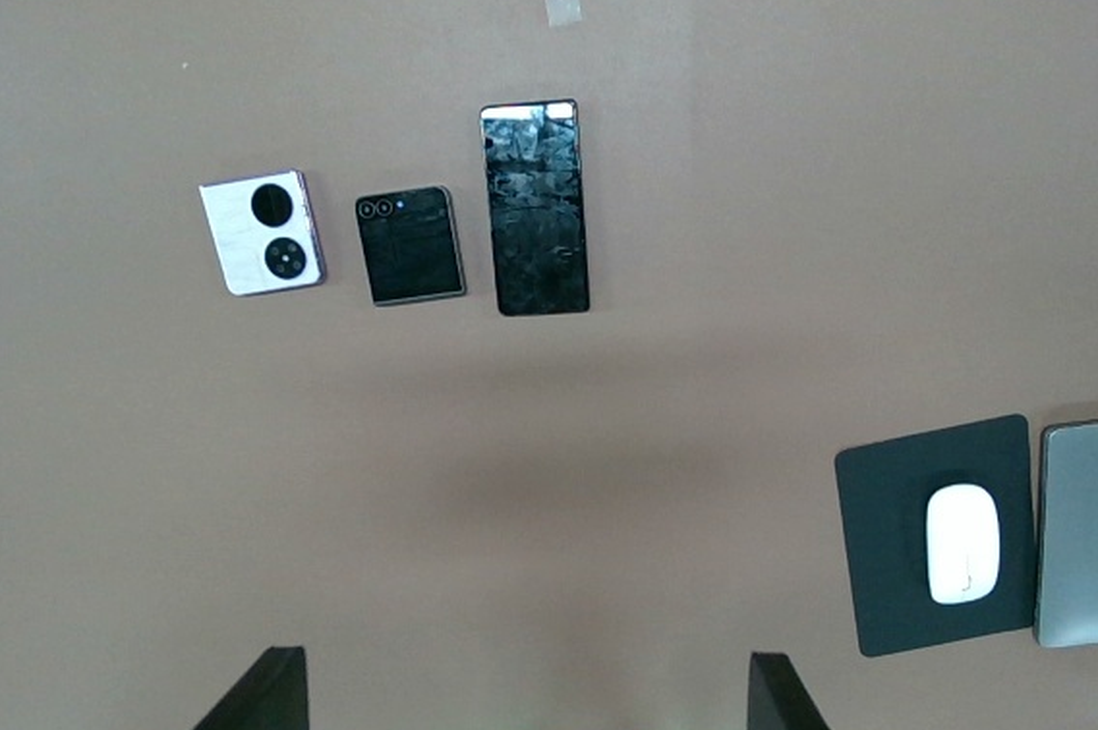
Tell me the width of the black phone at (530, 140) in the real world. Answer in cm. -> 7.0
